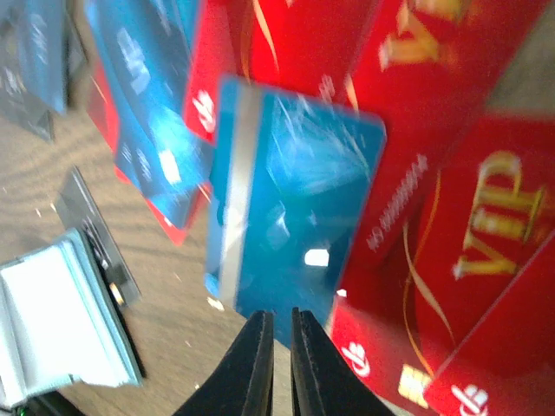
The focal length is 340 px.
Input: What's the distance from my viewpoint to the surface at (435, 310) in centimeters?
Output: 8.5
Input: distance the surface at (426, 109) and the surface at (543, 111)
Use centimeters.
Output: 2.1
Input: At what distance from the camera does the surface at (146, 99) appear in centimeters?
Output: 13.2
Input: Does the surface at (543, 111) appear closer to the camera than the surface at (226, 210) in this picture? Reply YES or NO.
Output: YES
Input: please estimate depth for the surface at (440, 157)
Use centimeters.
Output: 7.5
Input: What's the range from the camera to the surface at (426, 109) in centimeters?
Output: 7.4
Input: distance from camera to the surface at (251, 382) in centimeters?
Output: 6.1
